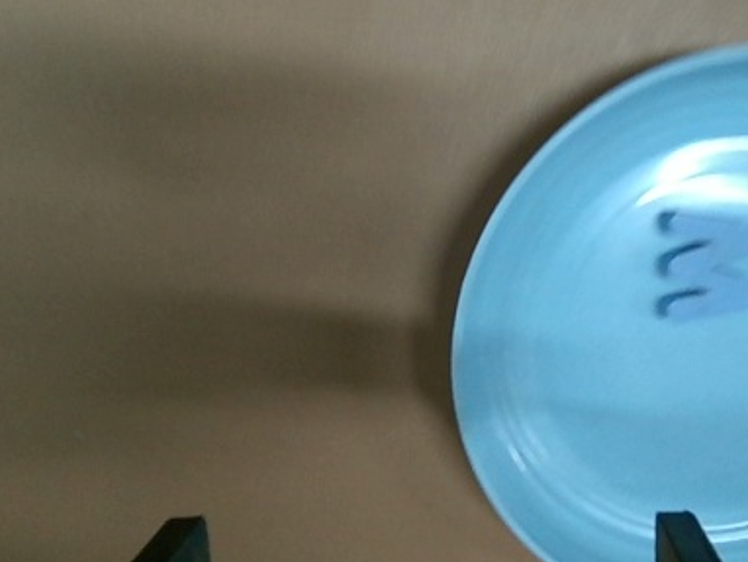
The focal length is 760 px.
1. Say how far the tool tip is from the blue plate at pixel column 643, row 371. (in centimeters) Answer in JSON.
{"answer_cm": 12.2}
